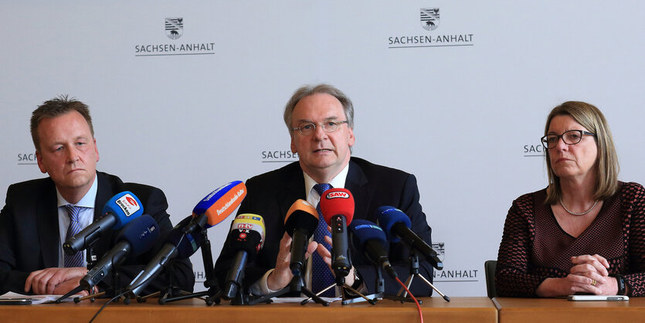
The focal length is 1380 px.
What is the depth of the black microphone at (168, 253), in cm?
308.0
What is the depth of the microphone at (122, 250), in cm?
313.7
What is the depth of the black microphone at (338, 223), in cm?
306.5
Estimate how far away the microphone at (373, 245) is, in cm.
307.2
